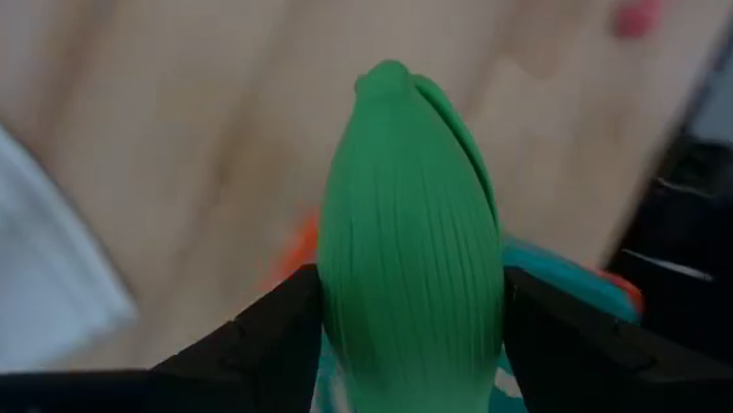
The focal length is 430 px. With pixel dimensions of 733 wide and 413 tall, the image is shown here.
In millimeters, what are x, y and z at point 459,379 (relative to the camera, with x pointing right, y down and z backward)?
(20, 37, -90)

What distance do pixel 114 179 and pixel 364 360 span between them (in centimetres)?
19.4

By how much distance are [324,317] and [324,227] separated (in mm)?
20

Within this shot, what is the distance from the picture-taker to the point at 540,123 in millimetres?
322

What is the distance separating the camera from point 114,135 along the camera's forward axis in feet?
0.725

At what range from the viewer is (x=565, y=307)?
3.11 inches

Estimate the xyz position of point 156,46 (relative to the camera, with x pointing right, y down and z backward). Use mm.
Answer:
(-107, -81, -219)

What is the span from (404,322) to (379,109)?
0.150 ft

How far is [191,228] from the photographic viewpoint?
24.5 cm

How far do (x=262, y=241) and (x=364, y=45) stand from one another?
0.438 ft

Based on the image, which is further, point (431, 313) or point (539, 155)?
point (539, 155)

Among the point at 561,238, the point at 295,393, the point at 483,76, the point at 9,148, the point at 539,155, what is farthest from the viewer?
the point at 561,238

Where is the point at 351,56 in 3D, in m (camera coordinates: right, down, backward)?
(-0.009, -0.090, -0.257)

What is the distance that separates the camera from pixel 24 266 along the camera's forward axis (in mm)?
214

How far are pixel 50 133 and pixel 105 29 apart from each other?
0.057 meters

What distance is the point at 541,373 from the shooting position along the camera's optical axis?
81 mm

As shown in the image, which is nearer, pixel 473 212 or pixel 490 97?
pixel 473 212

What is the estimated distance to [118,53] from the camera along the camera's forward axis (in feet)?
0.702

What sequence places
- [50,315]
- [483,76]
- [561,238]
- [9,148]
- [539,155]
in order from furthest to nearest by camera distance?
[561,238] > [539,155] > [483,76] > [50,315] > [9,148]

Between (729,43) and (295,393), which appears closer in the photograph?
(295,393)

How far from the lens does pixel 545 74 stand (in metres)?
0.313

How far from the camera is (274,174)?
0.842ft

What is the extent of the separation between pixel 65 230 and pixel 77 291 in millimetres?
34
